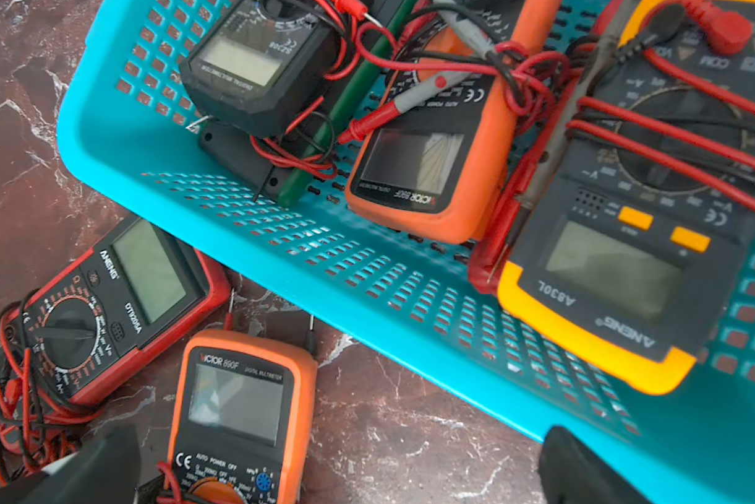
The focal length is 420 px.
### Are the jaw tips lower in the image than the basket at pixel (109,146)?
Yes.

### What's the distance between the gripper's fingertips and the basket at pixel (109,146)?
Approximately 20.4 cm.

